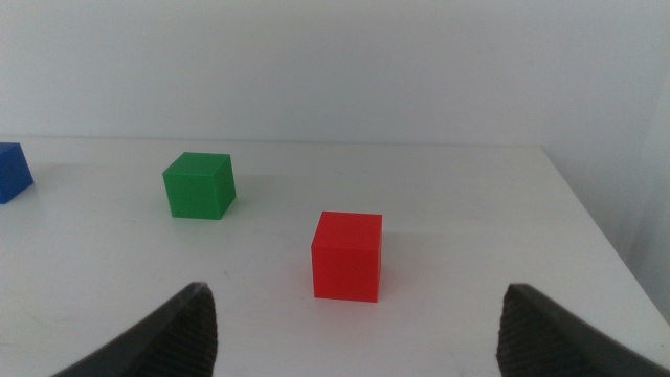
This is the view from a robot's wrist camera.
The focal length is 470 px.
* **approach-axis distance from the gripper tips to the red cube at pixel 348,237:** 9 in
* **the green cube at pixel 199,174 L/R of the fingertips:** left
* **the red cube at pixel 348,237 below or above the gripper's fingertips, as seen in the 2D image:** above
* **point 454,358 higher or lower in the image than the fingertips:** lower
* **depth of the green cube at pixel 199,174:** 18 in
